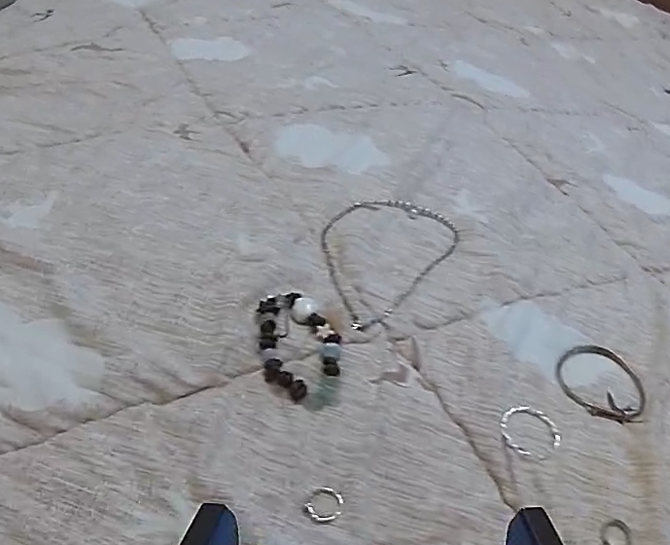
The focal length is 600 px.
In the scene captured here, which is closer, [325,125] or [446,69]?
[325,125]

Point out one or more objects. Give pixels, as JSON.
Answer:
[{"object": "silver hoop", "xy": [530, 428]}, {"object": "chain necklace", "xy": [388, 262]}, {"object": "beaded bracelet", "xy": [296, 348]}, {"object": "metal bangle", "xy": [598, 379]}]

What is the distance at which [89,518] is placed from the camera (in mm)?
260

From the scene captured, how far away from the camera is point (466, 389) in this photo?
35.4 cm

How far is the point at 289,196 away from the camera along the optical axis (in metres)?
0.475

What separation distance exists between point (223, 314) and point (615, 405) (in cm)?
26.4

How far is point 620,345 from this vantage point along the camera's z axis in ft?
1.359

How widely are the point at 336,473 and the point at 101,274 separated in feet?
0.631

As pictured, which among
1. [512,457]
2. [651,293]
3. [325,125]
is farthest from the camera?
[325,125]

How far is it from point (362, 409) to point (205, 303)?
11.6 centimetres

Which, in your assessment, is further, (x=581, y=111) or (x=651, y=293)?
(x=581, y=111)

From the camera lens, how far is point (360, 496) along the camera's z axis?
29.7cm

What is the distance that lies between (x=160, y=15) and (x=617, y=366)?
71.5 centimetres

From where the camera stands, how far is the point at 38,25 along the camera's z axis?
0.709 metres

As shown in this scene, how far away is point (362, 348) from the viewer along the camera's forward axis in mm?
360

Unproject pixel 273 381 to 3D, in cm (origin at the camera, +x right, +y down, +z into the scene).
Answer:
(-3.5, 6.1, 33.3)

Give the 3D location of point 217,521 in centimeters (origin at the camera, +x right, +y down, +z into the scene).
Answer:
(-2.3, 4.6, 10.4)

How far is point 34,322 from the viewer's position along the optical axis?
12.91 inches
